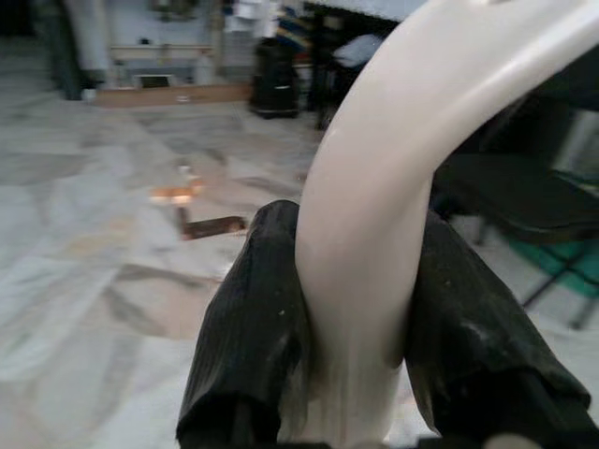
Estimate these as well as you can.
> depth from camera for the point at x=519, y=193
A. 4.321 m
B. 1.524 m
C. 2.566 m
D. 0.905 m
D
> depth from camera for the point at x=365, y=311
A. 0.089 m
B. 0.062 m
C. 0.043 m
B
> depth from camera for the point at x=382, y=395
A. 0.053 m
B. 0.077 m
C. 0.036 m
B
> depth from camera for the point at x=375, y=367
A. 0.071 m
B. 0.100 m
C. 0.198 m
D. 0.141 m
A
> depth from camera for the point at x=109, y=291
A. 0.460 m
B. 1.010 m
B
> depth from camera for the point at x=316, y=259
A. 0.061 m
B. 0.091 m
A
